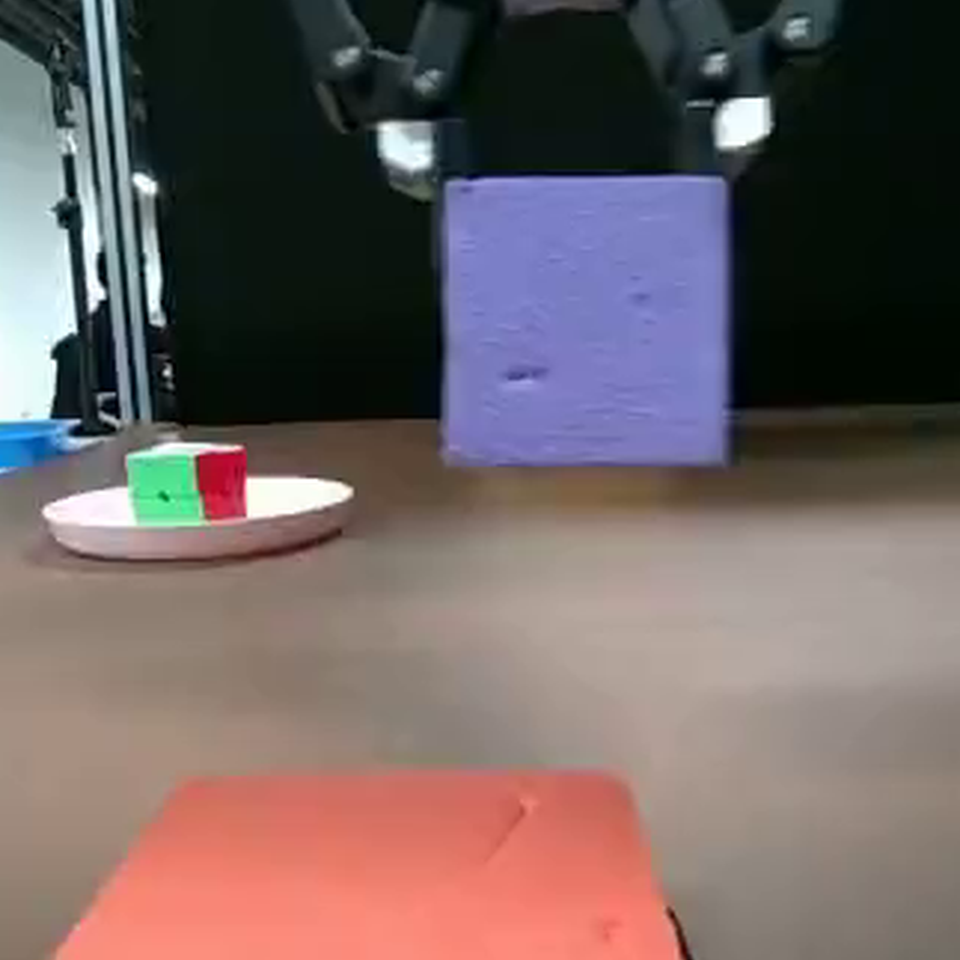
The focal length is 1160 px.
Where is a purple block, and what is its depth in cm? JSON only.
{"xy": [589, 280], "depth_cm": 28.5}
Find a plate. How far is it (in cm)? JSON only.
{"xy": [254, 533], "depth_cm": 63.3}
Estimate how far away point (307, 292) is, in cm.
148.8
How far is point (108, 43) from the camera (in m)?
1.417
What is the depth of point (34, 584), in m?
0.587
